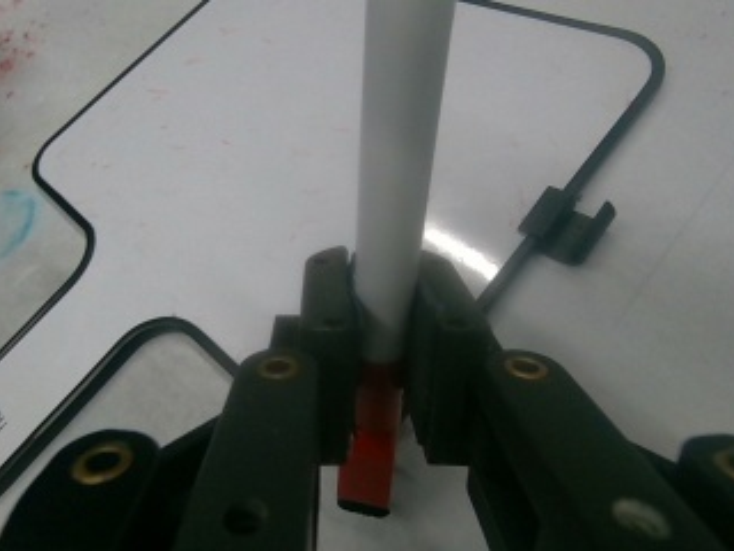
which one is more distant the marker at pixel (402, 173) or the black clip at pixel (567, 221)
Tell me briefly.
The black clip, I'd say.
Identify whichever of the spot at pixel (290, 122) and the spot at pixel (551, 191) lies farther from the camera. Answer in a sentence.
I'd go with the spot at pixel (290, 122).
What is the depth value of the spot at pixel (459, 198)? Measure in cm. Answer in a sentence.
It's roughly 14.9 centimetres from the lens.
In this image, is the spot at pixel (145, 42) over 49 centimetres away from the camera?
no
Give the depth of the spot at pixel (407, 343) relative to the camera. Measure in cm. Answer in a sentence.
The depth is 9.2 centimetres.
